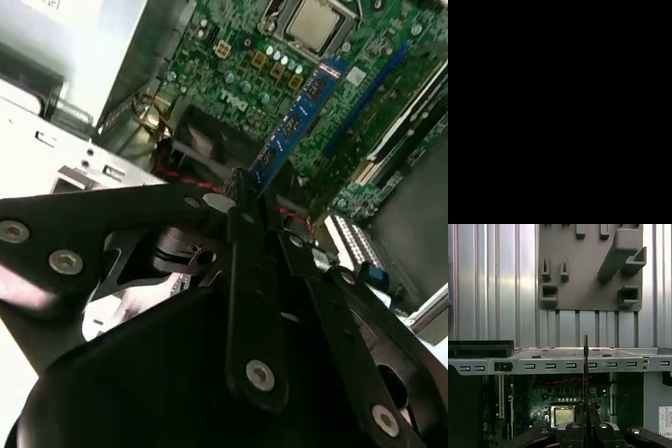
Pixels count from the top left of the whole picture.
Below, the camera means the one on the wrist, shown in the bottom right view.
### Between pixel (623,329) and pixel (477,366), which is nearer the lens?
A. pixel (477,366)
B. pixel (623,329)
A

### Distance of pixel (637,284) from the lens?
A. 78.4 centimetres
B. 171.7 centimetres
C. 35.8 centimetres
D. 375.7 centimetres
C

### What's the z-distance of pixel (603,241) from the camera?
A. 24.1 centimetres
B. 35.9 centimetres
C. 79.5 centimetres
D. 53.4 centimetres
B

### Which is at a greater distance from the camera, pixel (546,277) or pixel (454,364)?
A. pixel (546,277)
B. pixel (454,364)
A

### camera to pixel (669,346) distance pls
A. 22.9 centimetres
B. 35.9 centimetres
B

